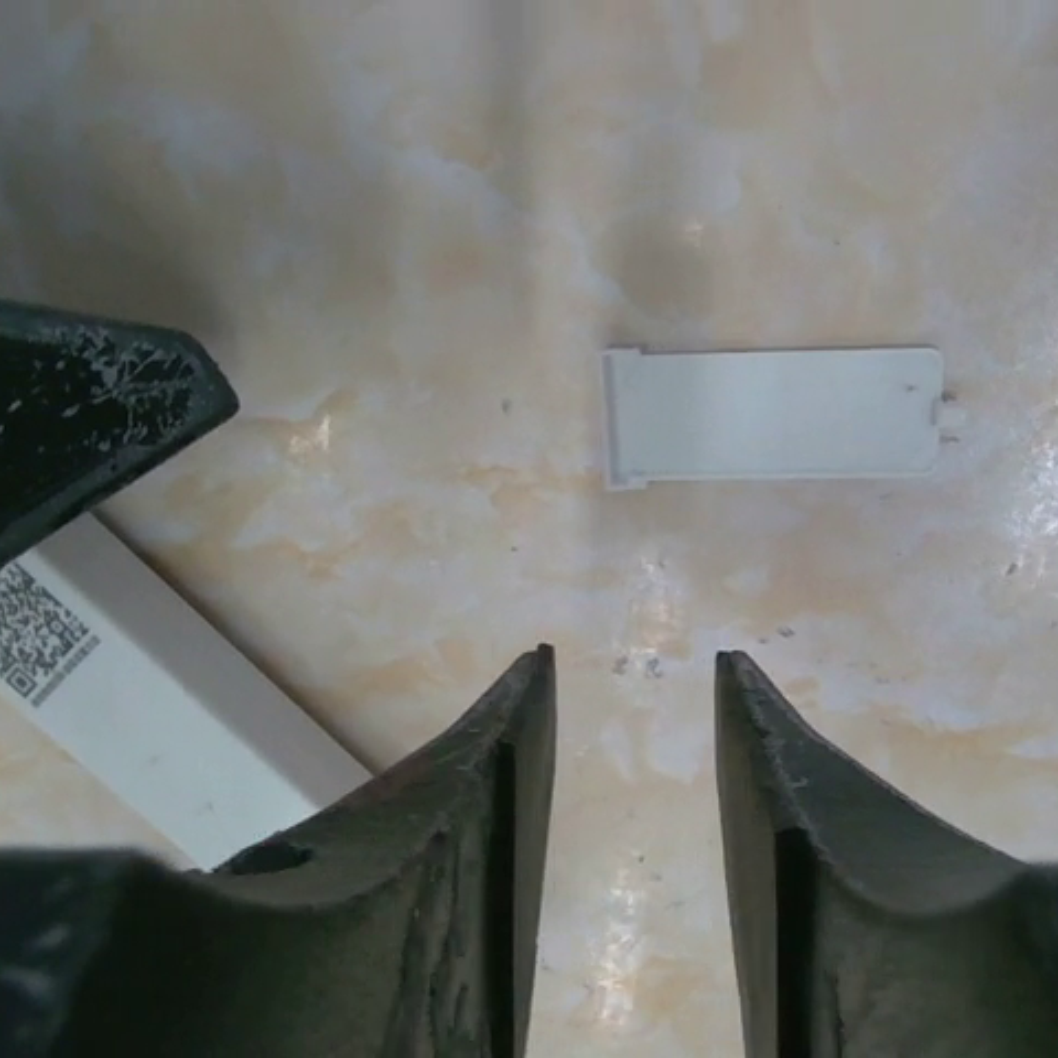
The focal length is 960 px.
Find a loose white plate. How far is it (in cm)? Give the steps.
Position in the image: (772, 415)
Endpoints: (607, 418), (938, 416)
Size in pixels = √((938 - 607)² + (418 - 416)²) = 331 px
Real size ≈ 6.1 cm
Distance from the camera = focal length · real size / size in pixels = 960 · 6.1 / 331 = 17.7 cm
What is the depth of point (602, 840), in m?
0.217
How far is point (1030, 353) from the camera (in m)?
0.168
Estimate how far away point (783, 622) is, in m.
0.192
